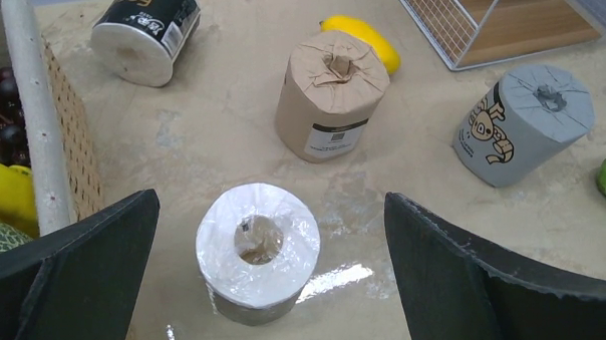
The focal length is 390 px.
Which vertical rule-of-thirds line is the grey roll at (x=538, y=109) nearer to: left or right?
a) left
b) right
b
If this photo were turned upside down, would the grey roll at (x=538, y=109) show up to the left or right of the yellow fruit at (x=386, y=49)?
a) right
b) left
b
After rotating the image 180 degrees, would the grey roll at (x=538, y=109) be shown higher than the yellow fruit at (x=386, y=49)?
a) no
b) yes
b
